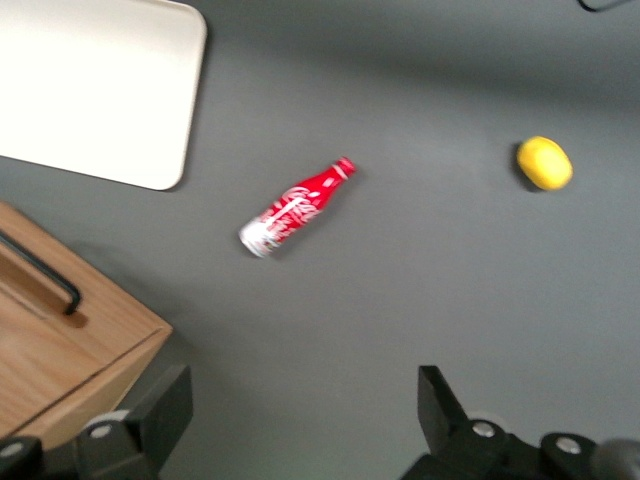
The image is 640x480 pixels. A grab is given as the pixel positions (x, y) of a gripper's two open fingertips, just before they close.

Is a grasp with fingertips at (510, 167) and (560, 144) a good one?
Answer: Yes

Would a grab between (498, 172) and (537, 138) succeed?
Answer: No

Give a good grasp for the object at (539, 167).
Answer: [[536, 193], [543, 136]]

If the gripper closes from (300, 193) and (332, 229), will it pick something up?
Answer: No

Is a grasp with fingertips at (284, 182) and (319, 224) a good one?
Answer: Yes

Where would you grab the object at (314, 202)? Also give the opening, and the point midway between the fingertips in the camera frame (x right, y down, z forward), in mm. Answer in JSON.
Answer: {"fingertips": [[284, 186], [315, 223]], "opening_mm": 73, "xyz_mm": [-36, -54, 579]}

